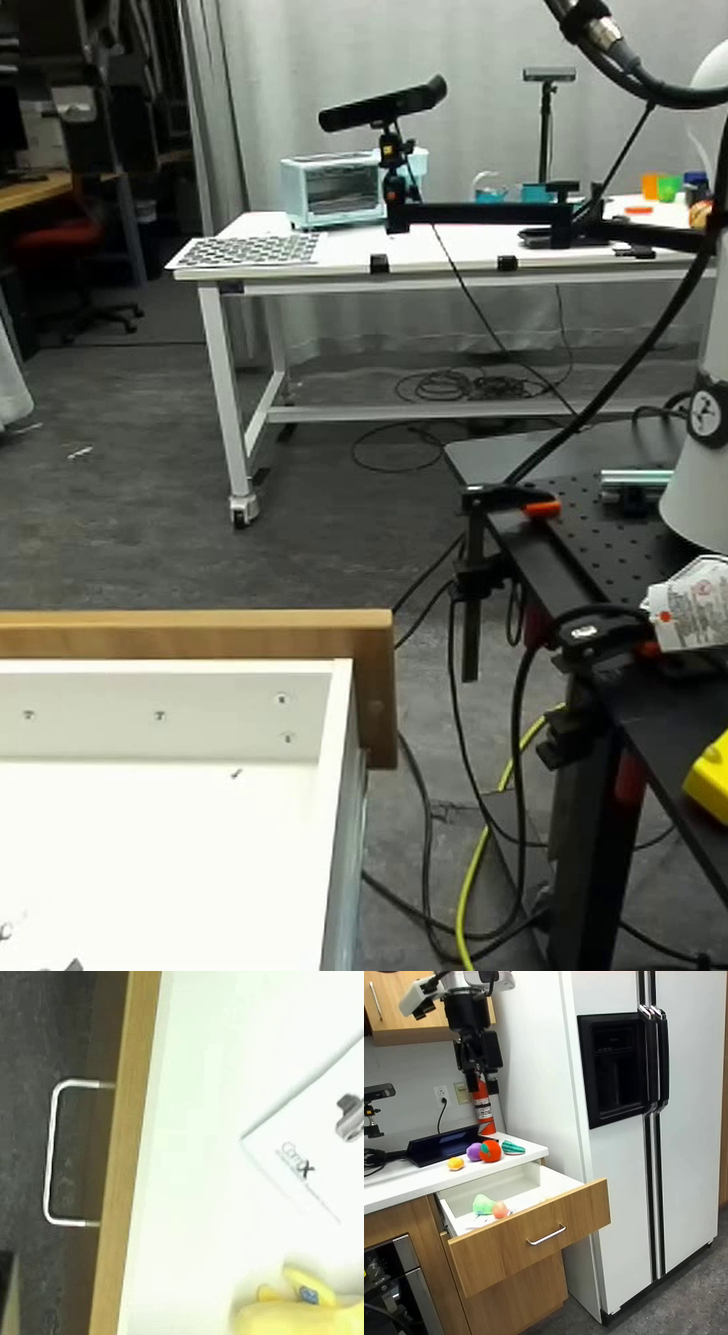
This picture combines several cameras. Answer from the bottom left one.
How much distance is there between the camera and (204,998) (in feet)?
1.83

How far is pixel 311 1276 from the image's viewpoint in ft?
2.12

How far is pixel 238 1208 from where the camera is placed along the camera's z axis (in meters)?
0.62

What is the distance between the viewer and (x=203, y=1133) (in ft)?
1.94

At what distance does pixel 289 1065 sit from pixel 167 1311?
0.710 feet

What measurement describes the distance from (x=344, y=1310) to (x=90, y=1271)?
21.9 centimetres

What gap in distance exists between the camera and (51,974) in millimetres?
1220

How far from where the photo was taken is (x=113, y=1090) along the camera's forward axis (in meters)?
0.46

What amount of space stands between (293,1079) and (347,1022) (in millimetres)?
55

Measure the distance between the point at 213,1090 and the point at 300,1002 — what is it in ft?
0.28

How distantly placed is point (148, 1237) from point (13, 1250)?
793mm

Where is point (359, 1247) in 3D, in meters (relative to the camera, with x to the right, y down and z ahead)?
(0.140, 0.076, 0.646)

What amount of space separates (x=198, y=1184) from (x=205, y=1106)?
0.06 meters

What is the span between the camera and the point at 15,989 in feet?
3.98

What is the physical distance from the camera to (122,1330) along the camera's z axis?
512 mm

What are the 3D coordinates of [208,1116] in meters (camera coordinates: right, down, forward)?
(0.018, -0.027, 0.587)

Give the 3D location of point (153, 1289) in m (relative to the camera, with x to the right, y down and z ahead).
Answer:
(-0.023, 0.109, 0.620)

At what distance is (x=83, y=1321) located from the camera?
0.52 m
